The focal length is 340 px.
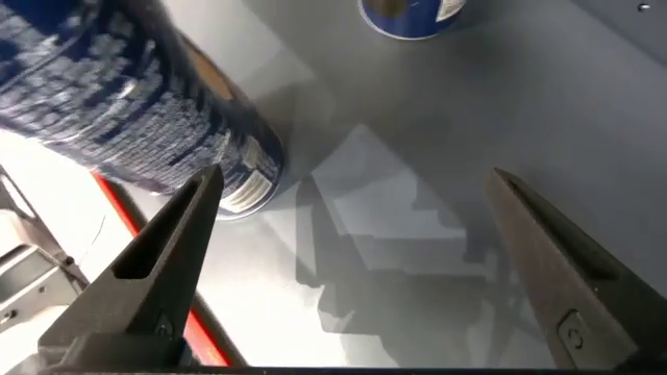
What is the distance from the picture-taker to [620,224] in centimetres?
18.7

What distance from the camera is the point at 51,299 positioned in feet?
1.089

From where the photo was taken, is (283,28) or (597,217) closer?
(597,217)

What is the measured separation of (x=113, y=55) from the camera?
8.1 cm

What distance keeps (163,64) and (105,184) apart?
164 millimetres

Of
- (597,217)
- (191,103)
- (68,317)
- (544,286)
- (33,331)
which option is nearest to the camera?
(68,317)

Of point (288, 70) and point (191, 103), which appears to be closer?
point (191, 103)

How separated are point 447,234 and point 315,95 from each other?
12.1 centimetres

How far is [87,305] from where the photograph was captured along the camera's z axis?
68mm

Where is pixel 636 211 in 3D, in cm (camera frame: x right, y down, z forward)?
(17.0, 1.4, 18.8)

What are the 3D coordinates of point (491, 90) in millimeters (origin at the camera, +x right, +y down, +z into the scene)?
(100, -61, 212)

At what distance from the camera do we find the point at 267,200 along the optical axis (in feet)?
0.682

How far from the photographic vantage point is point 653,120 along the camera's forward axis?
0.198 metres

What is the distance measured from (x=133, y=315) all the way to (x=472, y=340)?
171 mm

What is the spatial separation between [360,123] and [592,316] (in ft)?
0.538

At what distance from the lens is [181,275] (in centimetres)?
8.8

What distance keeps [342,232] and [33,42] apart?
0.521 ft

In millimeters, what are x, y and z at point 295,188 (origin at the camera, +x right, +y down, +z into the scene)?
(-23, 1, 211)

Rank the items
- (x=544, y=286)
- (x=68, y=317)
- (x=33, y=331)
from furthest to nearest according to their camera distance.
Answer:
1. (x=33, y=331)
2. (x=544, y=286)
3. (x=68, y=317)

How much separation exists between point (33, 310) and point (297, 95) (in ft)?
1.112

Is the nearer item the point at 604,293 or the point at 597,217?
the point at 604,293

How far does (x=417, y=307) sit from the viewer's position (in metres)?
0.187

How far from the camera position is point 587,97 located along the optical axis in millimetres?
205
